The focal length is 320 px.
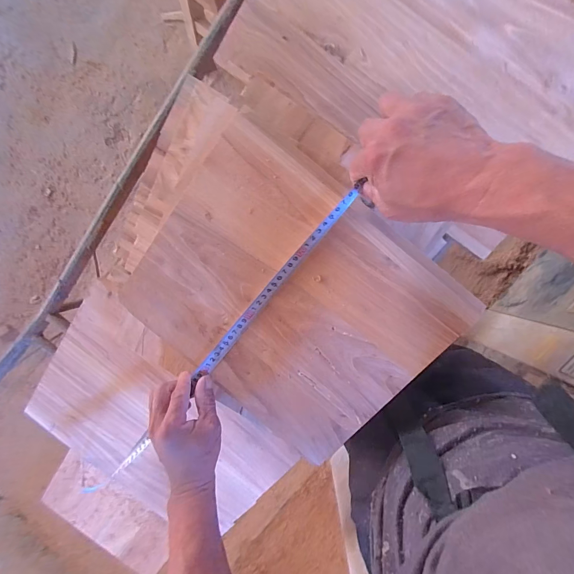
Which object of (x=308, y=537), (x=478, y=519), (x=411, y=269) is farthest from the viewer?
(x=308, y=537)

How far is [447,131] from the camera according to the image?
23.7 centimetres

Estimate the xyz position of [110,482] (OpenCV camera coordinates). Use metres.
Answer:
(-0.401, 0.443, 0.721)

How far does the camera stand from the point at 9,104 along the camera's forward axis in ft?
3.653

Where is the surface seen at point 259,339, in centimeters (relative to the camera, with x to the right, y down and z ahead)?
(-3.4, 6.5, 39.3)

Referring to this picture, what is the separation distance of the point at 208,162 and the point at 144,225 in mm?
224

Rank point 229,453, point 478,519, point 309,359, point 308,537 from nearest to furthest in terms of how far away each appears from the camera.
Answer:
1. point 478,519
2. point 309,359
3. point 229,453
4. point 308,537

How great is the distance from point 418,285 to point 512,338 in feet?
2.361

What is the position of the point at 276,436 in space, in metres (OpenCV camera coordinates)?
(-0.014, 0.206, 0.437)

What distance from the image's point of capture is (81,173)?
1.191 meters

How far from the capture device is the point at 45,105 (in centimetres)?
114.4

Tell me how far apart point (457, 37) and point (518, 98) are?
112 mm

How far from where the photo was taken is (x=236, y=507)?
523 millimetres

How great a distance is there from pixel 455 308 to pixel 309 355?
172 millimetres

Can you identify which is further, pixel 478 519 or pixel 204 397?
pixel 204 397

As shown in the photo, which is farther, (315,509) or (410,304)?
(315,509)

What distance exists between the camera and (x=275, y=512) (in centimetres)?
127.2

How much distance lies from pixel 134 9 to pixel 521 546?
5.219 feet

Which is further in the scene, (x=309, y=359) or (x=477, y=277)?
(x=477, y=277)

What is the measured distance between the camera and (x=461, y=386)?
0.557 m

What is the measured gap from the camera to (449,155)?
233mm

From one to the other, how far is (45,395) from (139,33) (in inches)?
48.53

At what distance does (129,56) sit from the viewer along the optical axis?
1.137 m
